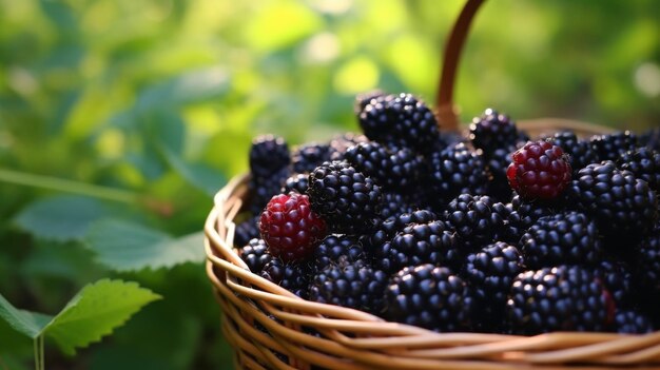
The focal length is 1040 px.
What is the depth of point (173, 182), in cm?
49.4
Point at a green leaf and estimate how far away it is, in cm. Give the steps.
Pixel: (141, 246)
Opposite edges: (86, 240), (202, 252)
Size in the image = √((202 − 86)² + (252 − 240)²) = 117 px
True size ≈ 4.3 cm
Distance from the camera = focal length × true size ÷ size in the image = 1040 × 4.3 ÷ 117 = 38.2 cm
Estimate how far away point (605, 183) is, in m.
0.310
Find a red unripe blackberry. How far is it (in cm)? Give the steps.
Pixel: (291, 227)
Opposite edges: (276, 195), (304, 256)
Size in the image = √((304 − 276)² + (256 − 195)²) = 67 px
True size ≈ 2.1 cm
Distance from the camera = focal length × true size ÷ size in the image = 1040 × 2.1 ÷ 67 = 32.6 cm
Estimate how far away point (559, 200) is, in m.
0.322
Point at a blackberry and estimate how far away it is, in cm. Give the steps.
Pixel: (558, 302)
Opposite edges: (506, 304), (612, 300)
Size in the image = √((612 − 506)² + (304 − 300)²) = 106 px
True size ≈ 2.9 cm
Distance from the camera = focal length × true size ÷ size in the image = 1040 × 2.9 ÷ 106 = 28.5 cm
